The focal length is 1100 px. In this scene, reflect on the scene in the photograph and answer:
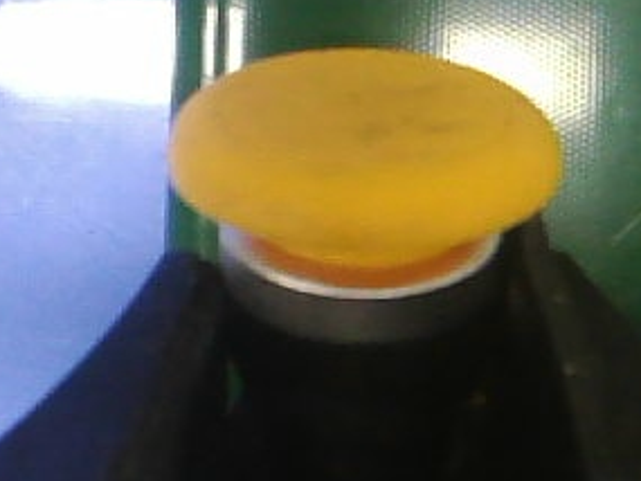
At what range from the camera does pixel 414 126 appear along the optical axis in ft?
0.36

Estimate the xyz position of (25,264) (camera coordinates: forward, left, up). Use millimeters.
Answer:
(244, 63, -5)

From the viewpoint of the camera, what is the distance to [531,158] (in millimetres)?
109

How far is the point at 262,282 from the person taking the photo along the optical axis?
10.9cm

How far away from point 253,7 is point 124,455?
0.10 metres

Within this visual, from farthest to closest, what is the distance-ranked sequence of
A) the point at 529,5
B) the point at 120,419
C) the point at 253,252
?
the point at 529,5
the point at 253,252
the point at 120,419

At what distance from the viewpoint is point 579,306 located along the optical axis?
0.346ft

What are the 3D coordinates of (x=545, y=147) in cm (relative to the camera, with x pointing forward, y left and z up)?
(11.1, -2.3, 0.9)

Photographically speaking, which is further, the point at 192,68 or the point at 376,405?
the point at 192,68

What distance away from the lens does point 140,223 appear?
0.796 feet

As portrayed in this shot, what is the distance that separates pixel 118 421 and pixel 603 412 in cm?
3.7

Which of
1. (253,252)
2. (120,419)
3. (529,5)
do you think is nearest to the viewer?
(120,419)

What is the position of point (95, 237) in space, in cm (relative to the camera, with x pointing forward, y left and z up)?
(24.3, 4.9, 0.1)

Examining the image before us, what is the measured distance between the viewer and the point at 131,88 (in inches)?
9.37

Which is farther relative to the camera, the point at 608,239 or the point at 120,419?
the point at 608,239

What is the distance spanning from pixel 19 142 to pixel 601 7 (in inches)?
5.14

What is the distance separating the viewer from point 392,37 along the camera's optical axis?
0.17 meters

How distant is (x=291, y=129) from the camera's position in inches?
4.39

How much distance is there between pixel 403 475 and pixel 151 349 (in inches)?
1.28

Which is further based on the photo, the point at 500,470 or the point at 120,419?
the point at 500,470

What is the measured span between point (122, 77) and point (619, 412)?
0.562ft

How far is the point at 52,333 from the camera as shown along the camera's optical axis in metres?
0.25
